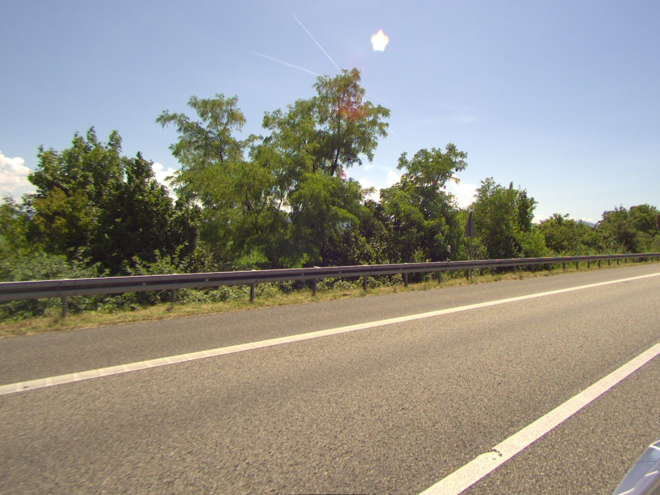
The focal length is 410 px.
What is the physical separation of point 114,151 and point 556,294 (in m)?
14.5

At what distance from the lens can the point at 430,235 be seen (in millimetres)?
19412

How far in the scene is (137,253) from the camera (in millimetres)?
11456

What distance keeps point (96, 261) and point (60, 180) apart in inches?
133

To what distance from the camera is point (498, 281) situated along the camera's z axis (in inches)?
618

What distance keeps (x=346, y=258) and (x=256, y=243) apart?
368 cm

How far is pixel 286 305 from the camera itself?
31.8 feet

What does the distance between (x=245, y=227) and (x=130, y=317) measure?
1045 centimetres

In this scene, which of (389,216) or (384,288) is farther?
(389,216)

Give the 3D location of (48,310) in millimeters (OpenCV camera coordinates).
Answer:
(-5566, 1198, 8176)

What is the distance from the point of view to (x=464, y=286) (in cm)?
1398

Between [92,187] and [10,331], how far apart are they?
28.9 feet

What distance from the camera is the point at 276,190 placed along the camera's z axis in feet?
54.1

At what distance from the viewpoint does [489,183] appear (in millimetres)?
23814

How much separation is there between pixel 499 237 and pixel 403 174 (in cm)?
680

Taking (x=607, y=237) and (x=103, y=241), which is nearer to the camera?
(x=103, y=241)

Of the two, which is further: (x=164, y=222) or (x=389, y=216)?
(x=389, y=216)

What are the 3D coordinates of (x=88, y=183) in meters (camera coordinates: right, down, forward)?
(-7.03, -1.79, 11.98)

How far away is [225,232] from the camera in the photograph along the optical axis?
689 inches

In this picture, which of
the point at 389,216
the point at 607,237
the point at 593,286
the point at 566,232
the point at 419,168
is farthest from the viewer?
the point at 607,237

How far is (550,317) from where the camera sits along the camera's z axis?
8178mm

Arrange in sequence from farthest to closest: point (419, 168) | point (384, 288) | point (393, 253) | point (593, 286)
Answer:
point (419, 168) → point (393, 253) → point (593, 286) → point (384, 288)

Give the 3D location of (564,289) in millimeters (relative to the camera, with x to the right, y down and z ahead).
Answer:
(7426, 1289, 12925)
